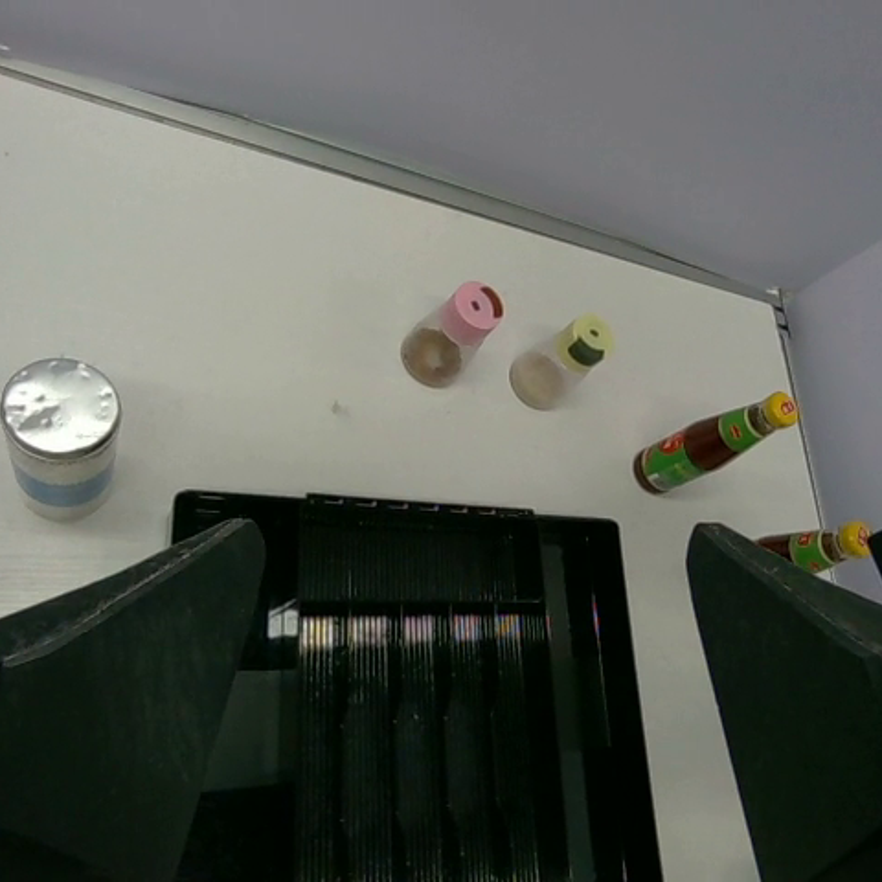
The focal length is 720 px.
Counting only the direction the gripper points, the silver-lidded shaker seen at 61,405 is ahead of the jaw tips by 187 millimeters.
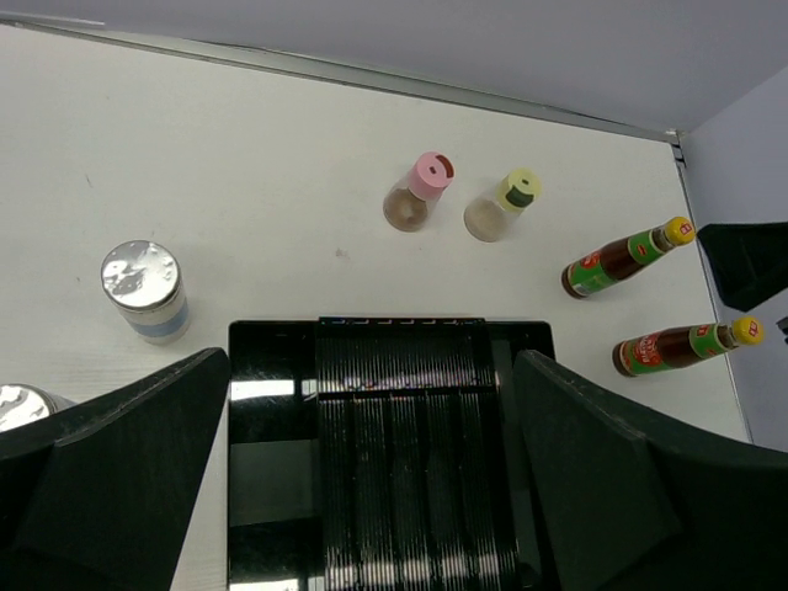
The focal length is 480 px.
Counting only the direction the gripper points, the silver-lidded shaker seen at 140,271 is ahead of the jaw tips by 179 millimeters.
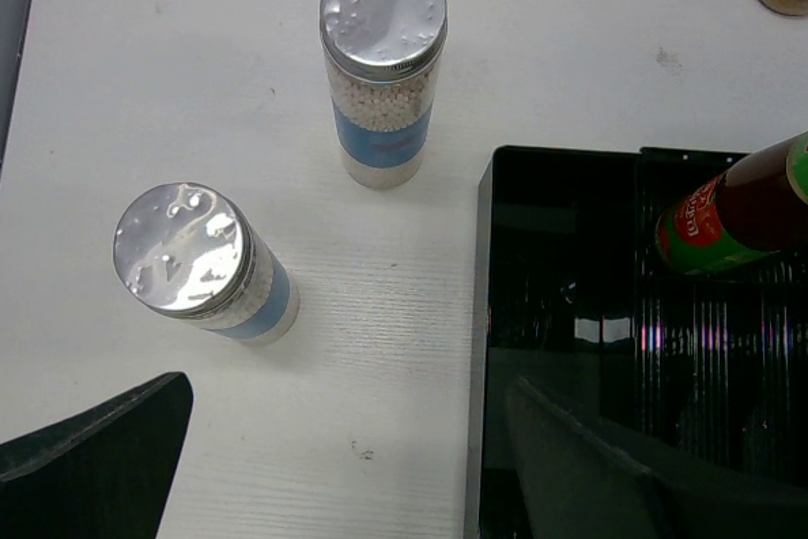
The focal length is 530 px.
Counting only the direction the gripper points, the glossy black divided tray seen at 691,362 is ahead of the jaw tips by 121 millimeters.
